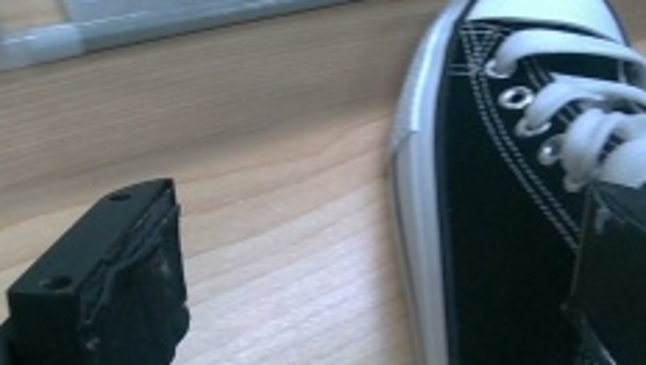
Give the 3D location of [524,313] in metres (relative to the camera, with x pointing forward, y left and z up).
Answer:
(0.155, -0.053, -0.035)

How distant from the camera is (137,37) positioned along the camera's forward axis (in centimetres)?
23.2

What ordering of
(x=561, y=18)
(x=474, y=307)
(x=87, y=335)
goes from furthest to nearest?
1. (x=561, y=18)
2. (x=474, y=307)
3. (x=87, y=335)

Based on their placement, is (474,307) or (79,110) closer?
(474,307)

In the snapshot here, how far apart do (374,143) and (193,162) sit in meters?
0.07

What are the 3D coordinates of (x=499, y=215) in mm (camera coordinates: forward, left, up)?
(171, -51, -10)

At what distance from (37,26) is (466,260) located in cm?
17.5

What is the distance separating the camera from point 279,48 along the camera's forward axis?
24.6 centimetres

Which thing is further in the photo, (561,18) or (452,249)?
(561,18)

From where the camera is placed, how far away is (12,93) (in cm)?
21.0

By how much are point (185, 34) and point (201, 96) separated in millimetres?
32

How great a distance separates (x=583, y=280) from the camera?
99 millimetres

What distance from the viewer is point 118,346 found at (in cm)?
7.9

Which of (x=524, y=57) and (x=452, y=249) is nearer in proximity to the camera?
(x=452, y=249)

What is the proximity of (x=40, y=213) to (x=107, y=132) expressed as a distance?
0.119 feet

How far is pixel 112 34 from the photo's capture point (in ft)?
0.74

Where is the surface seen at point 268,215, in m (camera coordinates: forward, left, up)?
(0.200, 0.018, -0.011)

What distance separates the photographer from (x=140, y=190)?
0.10 metres

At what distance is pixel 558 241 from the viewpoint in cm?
15.9

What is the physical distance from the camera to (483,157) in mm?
181

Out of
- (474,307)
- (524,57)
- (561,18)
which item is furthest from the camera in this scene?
(561,18)

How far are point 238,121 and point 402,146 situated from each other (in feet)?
0.20
